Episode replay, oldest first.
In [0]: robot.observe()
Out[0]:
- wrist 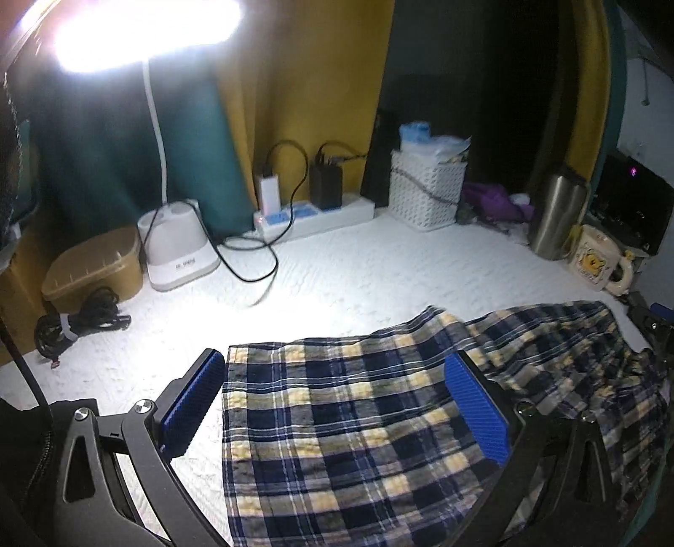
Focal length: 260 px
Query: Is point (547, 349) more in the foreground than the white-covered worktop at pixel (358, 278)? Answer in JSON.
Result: {"value": true}
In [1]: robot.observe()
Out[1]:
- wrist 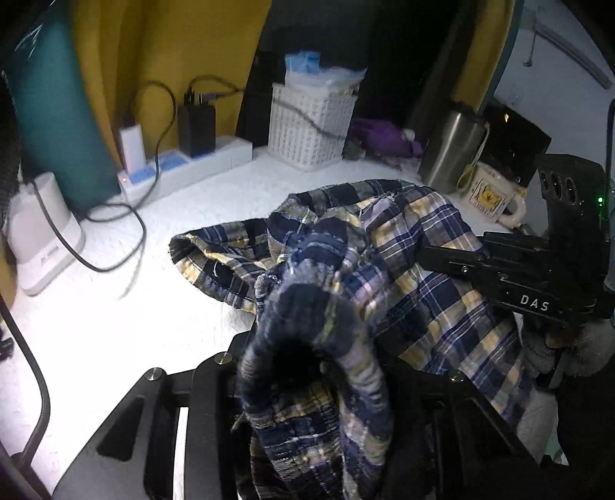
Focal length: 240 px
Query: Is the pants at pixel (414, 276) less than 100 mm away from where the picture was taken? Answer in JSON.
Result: {"value": false}
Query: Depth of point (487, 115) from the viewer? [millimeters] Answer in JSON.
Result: {"value_mm": 872}
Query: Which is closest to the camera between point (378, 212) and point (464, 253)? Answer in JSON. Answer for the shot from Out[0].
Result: {"value": "point (464, 253)"}
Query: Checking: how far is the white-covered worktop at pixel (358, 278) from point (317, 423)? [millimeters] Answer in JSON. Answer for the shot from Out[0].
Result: {"value_mm": 175}
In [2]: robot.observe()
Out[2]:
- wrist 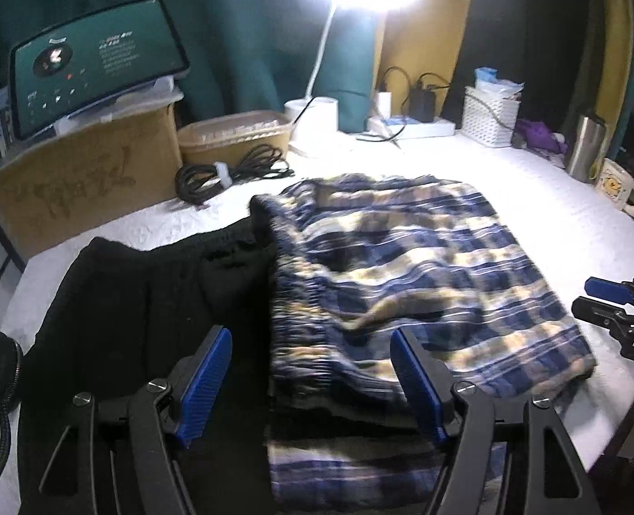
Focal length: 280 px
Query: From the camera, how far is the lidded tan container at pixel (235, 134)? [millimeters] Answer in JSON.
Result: {"value_mm": 324}
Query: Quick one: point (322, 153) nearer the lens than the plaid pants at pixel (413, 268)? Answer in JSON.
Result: {"value": false}
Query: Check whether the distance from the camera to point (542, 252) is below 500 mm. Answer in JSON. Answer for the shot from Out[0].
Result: {"value": true}
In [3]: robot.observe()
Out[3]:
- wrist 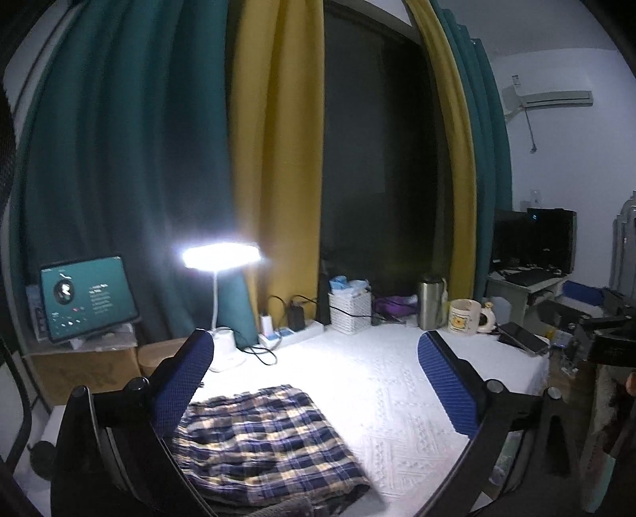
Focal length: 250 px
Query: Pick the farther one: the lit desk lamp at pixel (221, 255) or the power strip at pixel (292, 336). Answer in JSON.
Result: {"value": "power strip"}
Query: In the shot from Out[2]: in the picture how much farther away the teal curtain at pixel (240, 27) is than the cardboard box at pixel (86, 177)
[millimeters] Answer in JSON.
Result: {"value_mm": 59}
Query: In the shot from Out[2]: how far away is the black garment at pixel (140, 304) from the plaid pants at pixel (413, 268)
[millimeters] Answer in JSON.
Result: {"value_mm": 195}
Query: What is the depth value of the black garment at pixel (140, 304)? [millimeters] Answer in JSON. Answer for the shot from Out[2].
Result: {"value_mm": 174}
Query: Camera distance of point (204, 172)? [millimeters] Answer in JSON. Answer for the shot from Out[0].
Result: {"value_mm": 266}
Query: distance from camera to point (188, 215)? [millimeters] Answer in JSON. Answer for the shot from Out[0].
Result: {"value_mm": 282}
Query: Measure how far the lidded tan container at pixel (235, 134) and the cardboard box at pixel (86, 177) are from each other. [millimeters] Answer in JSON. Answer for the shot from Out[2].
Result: {"value_mm": 198}
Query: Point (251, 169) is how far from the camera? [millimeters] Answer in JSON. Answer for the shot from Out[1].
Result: {"value_mm": 303}
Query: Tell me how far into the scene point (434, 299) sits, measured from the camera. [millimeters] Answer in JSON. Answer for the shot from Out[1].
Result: {"value_mm": 157}
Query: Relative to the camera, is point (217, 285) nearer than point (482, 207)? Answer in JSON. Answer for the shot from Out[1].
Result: {"value": true}
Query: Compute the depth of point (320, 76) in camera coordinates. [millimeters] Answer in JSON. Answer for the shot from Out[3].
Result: {"value_mm": 519}
